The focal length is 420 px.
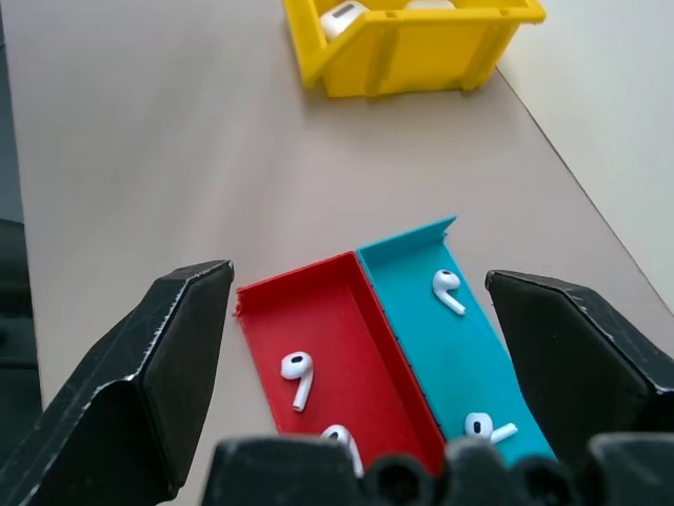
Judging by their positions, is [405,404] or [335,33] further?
[335,33]

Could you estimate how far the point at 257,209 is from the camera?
29.1 cm

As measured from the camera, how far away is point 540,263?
299 millimetres

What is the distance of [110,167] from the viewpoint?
0.955 feet

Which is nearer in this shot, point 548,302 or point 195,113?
point 548,302

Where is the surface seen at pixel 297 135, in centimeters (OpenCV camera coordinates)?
(-2.7, -9.2, 32.3)

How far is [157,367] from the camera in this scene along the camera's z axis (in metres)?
0.06

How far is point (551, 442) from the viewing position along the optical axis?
78 mm

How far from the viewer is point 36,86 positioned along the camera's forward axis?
0.31 metres

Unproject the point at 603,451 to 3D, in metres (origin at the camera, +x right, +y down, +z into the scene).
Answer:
(0.033, 0.024, 0.050)

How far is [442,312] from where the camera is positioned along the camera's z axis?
0.27 meters

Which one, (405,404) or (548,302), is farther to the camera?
(405,404)

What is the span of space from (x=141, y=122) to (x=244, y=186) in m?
0.10

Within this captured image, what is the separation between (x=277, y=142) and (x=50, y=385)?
8.46 inches

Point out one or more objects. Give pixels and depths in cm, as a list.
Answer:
- tray (317, 310): 26.3 cm
- earbuds (297, 373): 23.7 cm
- bin (411, 43): 30.1 cm

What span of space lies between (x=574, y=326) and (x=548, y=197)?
0.961 feet

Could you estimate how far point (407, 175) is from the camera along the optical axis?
0.32 m

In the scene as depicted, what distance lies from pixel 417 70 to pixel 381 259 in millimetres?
165
